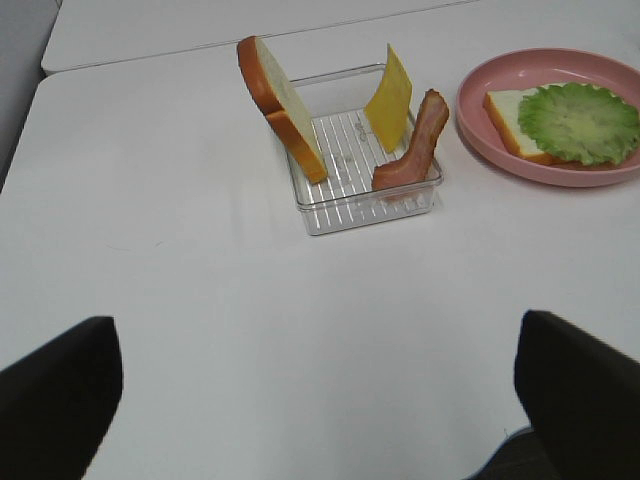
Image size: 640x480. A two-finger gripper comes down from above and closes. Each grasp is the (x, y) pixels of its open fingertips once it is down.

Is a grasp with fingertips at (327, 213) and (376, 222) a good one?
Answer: No

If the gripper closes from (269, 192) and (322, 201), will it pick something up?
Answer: No

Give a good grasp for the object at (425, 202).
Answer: [[362, 171], [379, 224]]

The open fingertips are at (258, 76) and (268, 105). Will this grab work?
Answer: No

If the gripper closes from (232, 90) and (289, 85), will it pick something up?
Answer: Yes

